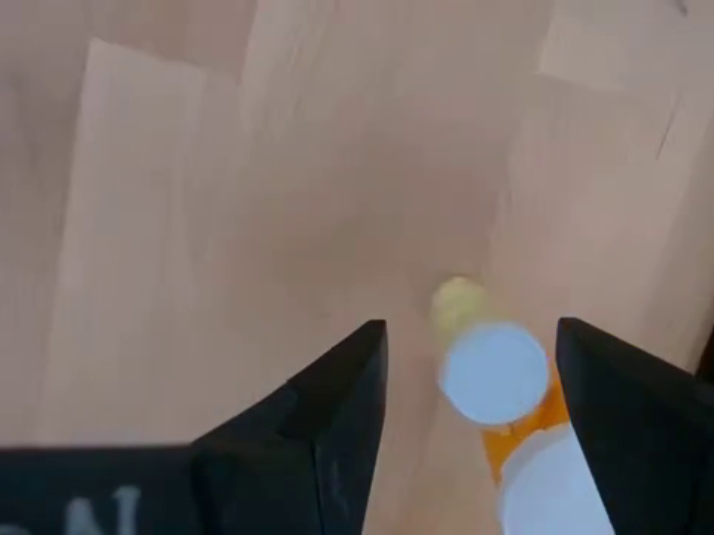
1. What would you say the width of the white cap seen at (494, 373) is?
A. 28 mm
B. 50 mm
A.
